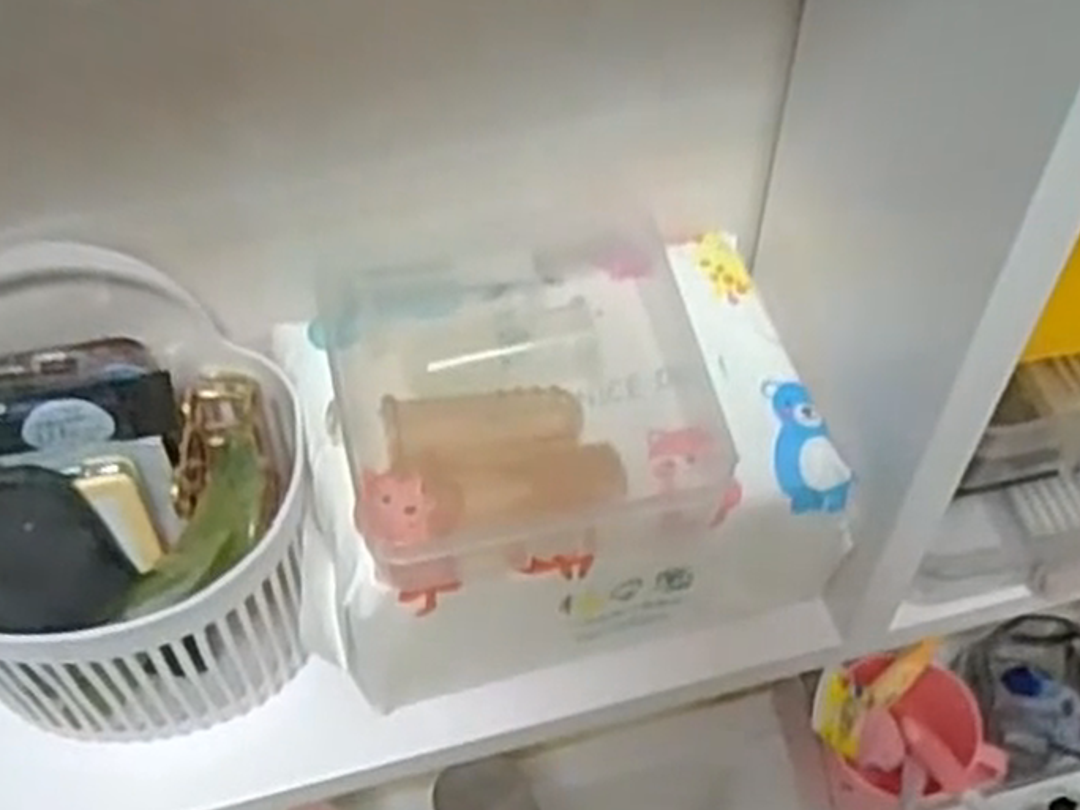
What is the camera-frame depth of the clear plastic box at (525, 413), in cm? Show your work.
Edges: (344, 455), (710, 378)
True size parallel to the image plane: about 10.3 cm
Size in pixels = sqrt((710 - 344)^2 + (455 - 378)^2) = 374 px
Focal length: about 1270 px
Distance = focal length * true size / size in pixels = 1270 * 10.3 / 374 = 35.0 cm
